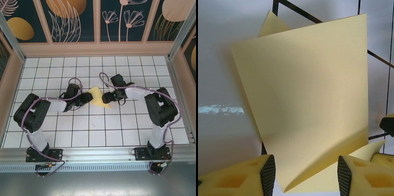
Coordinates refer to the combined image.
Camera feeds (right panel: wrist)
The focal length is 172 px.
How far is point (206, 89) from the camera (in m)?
0.077
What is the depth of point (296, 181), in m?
0.117
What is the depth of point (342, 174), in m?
0.086
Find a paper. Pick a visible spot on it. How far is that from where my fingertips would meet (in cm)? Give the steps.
Where the fingertips would meet: pixel (306, 162), depth ≈ 9.4 cm
Paper: pixel (309, 104), depth ≈ 11.3 cm
Forward = object depth − fingertip depth = 11.3 − 9.4 = 1.9 cm
Right of the fingertips ≈ 0.2 cm
Down from the fingertips ≈ -3.2 cm
Straight-line distance = √(forward² + right² + down²) = √(1.9² + 0.2² + (-3.2)²) = 3.7 cm
